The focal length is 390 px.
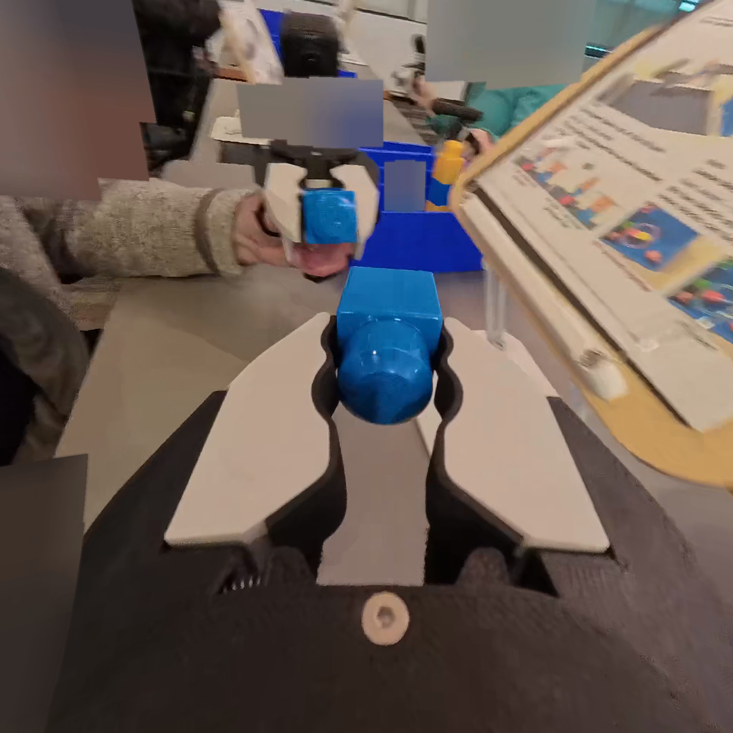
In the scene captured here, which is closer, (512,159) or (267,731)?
(267,731)

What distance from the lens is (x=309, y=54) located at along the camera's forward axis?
274mm

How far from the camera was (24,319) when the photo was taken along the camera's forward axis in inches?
13.82

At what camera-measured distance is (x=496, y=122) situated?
1.204 metres

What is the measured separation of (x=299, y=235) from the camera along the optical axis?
0.248 metres

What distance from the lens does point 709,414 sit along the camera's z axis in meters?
0.174

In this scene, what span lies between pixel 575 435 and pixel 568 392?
393 mm

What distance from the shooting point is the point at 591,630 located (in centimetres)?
5.0

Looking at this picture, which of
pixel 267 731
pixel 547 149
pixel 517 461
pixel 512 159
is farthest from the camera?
pixel 512 159

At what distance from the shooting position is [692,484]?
14.46 inches

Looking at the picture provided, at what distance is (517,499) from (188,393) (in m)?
0.353

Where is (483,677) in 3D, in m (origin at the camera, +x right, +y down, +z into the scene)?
(0.014, 0.036, 0.047)

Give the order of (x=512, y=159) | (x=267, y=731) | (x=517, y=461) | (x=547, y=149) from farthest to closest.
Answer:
(x=512, y=159), (x=547, y=149), (x=517, y=461), (x=267, y=731)

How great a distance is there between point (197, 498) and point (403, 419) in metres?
0.057

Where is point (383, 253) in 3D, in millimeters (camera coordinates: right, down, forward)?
(24, -152, 509)

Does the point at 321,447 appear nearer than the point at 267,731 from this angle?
No

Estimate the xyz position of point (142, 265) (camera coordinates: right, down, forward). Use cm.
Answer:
(-24.7, -11.5, 44.1)

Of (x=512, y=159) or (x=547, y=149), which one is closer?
(x=547, y=149)

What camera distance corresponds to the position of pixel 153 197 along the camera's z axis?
41.5 cm

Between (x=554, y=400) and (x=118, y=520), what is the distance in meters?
0.090

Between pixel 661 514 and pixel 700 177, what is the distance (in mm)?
258

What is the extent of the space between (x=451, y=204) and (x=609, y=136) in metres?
0.135

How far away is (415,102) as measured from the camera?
1.559 meters
